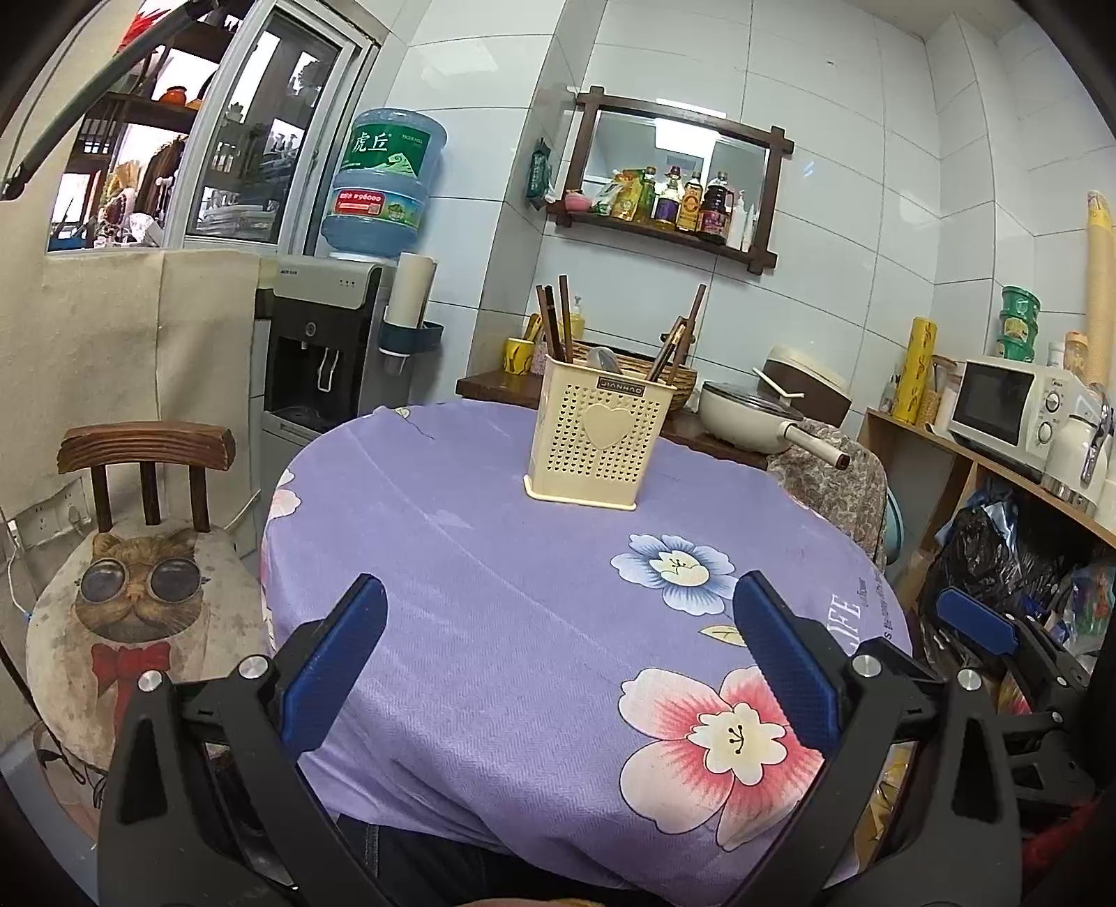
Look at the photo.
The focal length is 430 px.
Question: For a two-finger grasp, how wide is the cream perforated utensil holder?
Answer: 13.5 centimeters.

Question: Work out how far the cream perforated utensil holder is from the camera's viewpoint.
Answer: 46.2 centimeters.

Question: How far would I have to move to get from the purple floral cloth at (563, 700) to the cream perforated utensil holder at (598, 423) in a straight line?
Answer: 30.2 centimeters.

